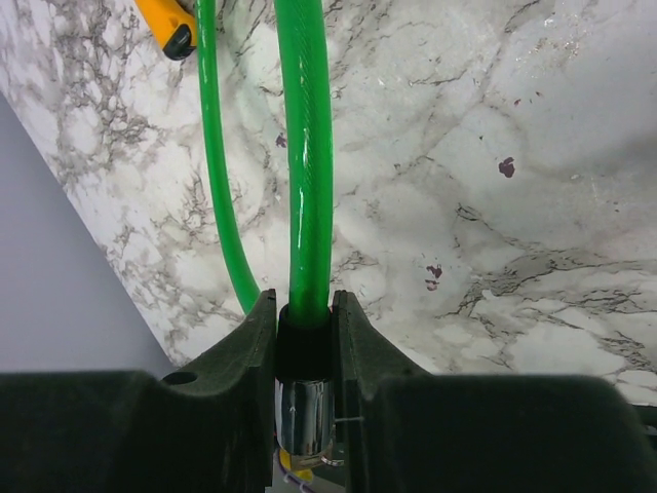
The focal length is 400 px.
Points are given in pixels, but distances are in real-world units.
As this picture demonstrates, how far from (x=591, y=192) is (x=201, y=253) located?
0.363 meters

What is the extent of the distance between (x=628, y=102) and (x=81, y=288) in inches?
29.77

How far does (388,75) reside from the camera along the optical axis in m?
0.208

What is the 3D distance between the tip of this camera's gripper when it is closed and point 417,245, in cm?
11.6

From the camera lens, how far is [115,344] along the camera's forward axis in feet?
2.264

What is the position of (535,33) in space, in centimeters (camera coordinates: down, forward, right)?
(-8.7, 16.0, 8.2)

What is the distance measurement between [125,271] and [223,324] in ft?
0.796

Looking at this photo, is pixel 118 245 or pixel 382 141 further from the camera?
pixel 118 245

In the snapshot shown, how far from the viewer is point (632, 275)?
0.179 m

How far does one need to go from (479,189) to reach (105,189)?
0.492 metres

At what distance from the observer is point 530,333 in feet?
0.740

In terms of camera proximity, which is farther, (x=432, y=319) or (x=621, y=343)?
(x=432, y=319)

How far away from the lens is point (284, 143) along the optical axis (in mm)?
278

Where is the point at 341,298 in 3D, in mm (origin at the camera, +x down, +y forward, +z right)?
(16, 134, 3)

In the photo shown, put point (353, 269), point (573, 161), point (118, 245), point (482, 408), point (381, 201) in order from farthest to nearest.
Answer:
1. point (118, 245)
2. point (353, 269)
3. point (381, 201)
4. point (573, 161)
5. point (482, 408)

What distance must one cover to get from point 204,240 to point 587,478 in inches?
16.28

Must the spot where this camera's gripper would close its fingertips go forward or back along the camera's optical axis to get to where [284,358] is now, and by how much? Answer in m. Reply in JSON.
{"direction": "back", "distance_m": 0.048}

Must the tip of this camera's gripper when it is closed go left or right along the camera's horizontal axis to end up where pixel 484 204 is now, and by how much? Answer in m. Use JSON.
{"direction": "right", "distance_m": 0.085}

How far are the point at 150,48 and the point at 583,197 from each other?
0.329 m

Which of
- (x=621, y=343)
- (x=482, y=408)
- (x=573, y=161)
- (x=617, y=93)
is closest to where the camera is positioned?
(x=482, y=408)

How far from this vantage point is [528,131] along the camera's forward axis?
7.04 inches

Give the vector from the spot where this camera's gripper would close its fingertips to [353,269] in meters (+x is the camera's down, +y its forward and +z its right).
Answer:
(-0.005, 0.144, 0.022)

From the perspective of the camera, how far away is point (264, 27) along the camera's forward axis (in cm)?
24.3

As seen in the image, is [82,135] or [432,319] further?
[82,135]

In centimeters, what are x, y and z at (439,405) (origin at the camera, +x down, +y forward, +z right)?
(1.3, 3.2, 0.9)

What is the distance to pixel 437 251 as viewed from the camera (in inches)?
9.42

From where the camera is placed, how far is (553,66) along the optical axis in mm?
162
